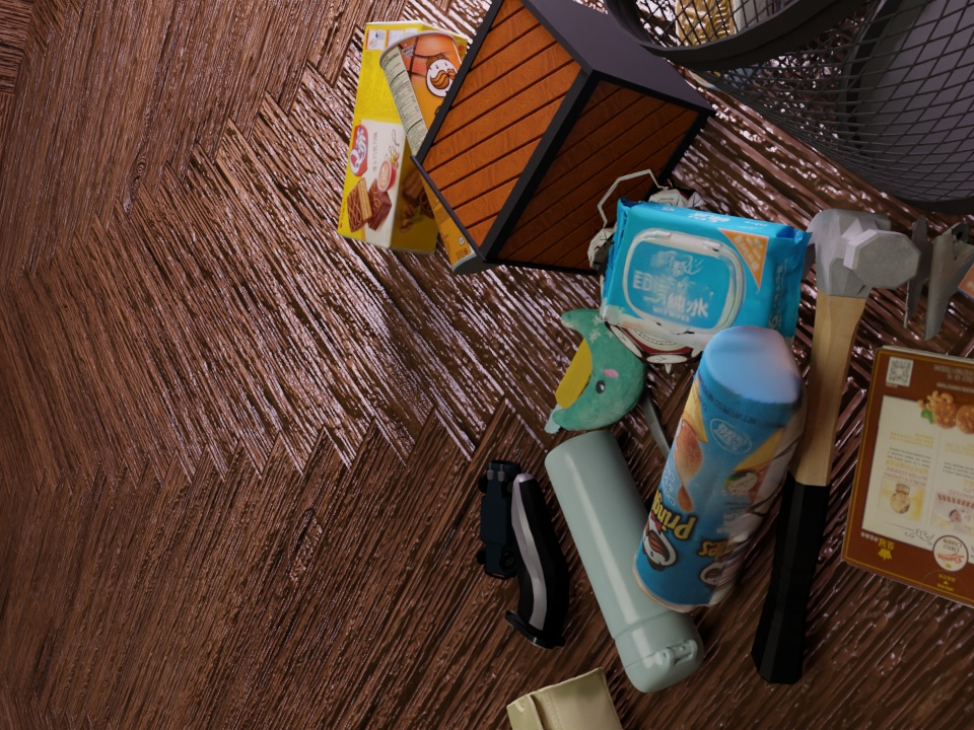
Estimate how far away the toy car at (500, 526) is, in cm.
88.7
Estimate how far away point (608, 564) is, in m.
0.724
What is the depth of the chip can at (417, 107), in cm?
88.2
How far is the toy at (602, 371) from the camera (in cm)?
77.9
